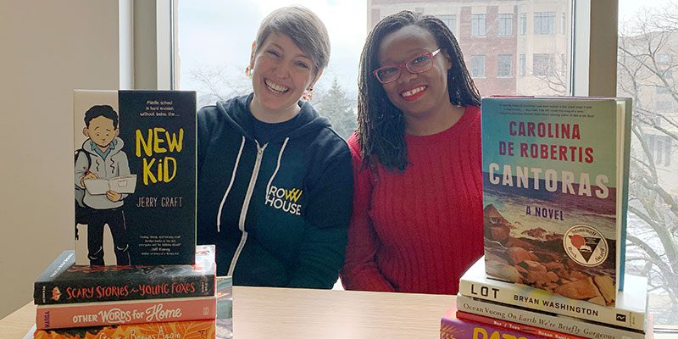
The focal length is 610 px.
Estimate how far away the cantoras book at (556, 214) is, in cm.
94.1
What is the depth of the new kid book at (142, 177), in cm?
103.4
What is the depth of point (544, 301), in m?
0.952
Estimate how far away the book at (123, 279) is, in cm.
98.8
